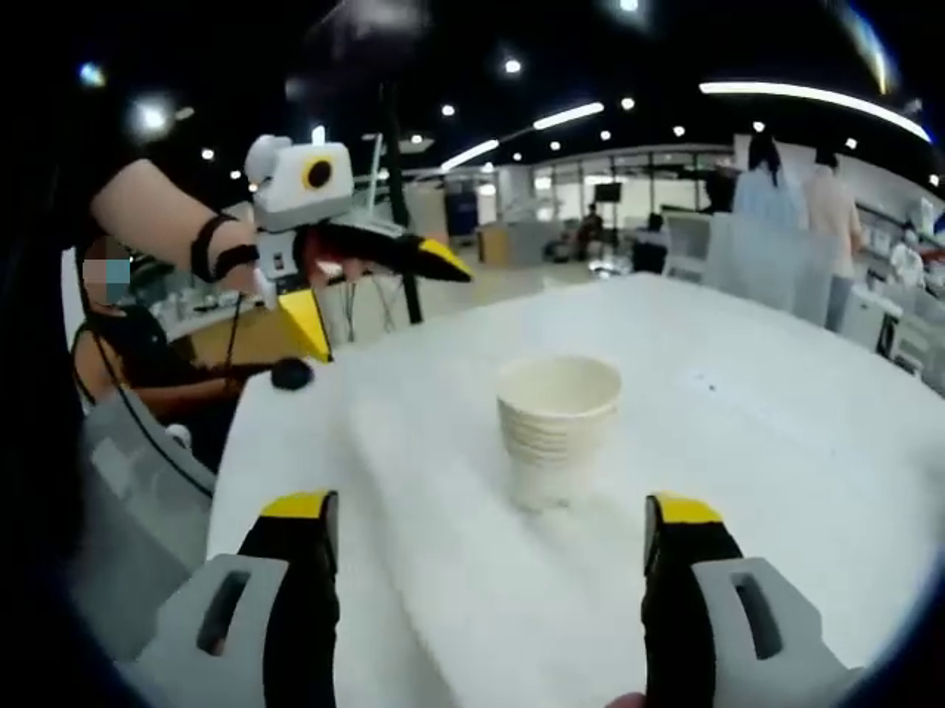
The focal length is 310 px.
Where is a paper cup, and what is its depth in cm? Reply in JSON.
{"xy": [555, 398], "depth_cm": 20.5}
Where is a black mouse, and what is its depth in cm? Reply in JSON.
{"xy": [293, 375], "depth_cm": 43.1}
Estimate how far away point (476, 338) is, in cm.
54.7
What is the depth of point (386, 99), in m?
0.517
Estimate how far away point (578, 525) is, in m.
0.202
